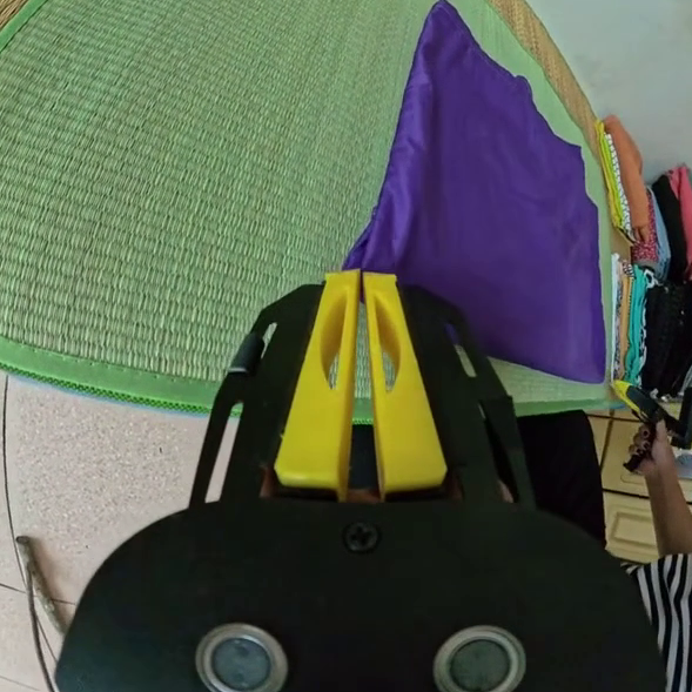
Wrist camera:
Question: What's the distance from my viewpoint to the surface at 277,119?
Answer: 17.9 cm.

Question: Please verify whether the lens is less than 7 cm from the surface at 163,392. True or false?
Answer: False.

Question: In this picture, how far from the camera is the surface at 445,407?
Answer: 7.8 cm.

